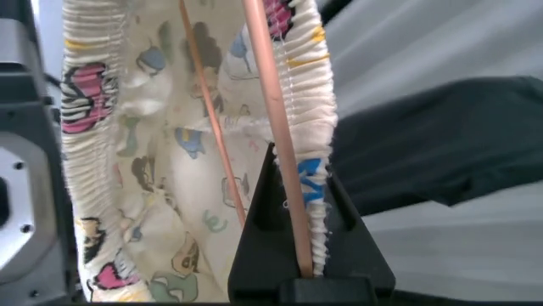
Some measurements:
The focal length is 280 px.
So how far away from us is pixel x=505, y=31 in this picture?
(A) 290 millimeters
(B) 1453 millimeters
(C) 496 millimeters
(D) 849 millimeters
(D) 849 millimeters
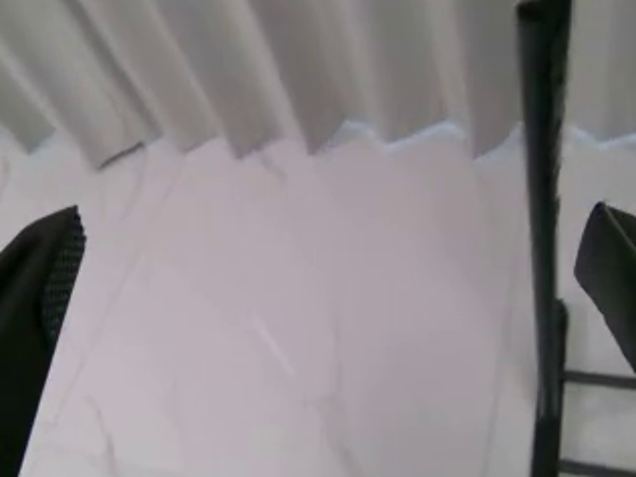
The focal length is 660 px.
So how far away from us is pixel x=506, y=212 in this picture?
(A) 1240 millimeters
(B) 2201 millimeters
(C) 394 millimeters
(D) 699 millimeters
(A) 1240 millimeters
